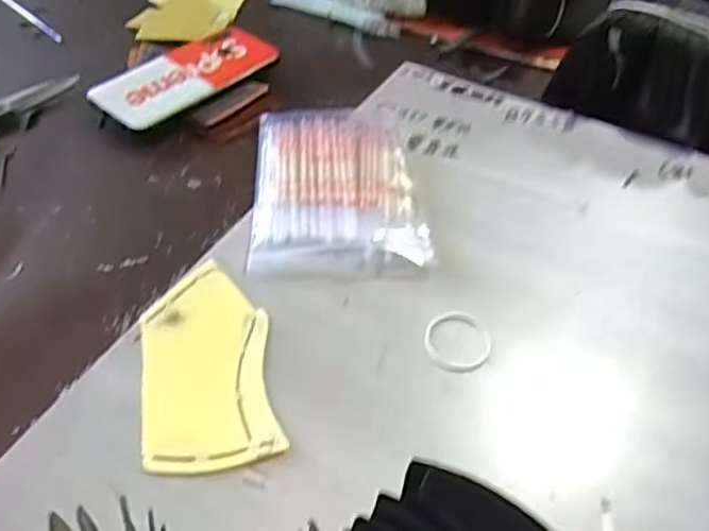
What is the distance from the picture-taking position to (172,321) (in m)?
0.40

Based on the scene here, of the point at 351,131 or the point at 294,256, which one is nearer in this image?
the point at 294,256

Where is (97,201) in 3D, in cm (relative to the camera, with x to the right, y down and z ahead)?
(-19.3, -4.8, 48.4)

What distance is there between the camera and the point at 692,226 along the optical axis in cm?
48.0

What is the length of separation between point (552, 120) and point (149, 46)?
37.5 cm

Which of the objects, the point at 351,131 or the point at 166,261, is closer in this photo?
the point at 166,261

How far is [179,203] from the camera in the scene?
488 mm

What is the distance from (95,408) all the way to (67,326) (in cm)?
6.8

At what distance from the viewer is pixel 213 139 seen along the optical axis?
1.768 ft

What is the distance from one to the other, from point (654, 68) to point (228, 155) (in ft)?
1.18

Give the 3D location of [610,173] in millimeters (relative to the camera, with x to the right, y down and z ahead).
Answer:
(204, -73, 525)

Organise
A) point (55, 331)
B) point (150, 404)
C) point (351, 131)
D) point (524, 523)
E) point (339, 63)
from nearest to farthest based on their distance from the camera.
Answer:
point (524, 523), point (150, 404), point (55, 331), point (351, 131), point (339, 63)

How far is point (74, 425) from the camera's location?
13.96 inches

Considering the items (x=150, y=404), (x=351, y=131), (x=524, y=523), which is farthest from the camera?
(x=351, y=131)

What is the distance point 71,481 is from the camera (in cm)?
32.7

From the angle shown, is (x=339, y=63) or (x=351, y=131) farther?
(x=339, y=63)

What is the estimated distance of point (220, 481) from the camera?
1.098ft

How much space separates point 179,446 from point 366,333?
0.421 feet

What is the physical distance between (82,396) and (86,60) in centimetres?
38.1

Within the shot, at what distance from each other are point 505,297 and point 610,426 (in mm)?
103

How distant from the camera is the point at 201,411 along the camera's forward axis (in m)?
0.36

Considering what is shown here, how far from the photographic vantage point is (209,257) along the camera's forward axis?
1.451ft

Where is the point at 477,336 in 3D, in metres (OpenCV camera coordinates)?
(0.077, 0.044, 0.408)
